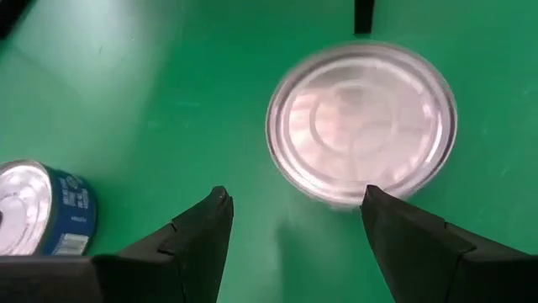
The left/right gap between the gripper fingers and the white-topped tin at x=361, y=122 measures 0.034 m to the right.
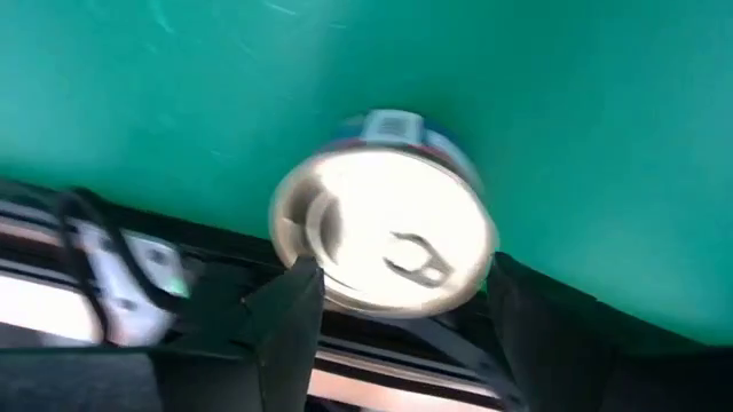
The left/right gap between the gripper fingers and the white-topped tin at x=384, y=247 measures 0.005 m to the left.
